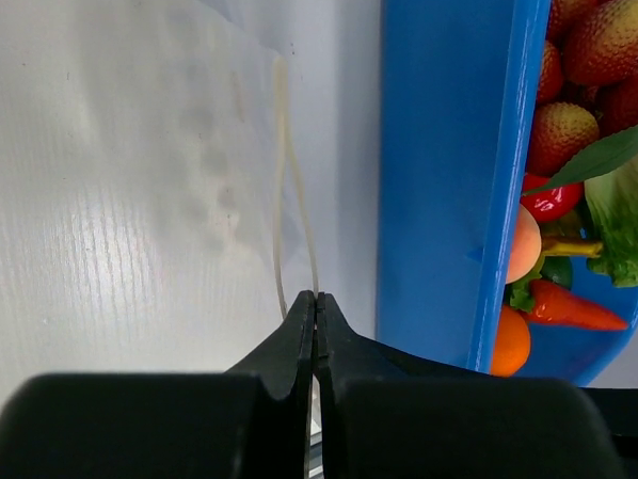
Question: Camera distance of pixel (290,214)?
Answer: The distance from the camera to pixel (290,214) is 0.289 meters.

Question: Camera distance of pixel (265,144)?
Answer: The distance from the camera to pixel (265,144) is 0.261 meters.

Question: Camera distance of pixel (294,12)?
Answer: The distance from the camera to pixel (294,12) is 0.245 meters.

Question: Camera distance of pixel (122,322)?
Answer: The distance from the camera to pixel (122,322) is 0.243 meters.

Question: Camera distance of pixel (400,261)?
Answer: The distance from the camera to pixel (400,261) is 0.320 meters.

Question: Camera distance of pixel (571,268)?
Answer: The distance from the camera to pixel (571,268) is 0.444 meters.

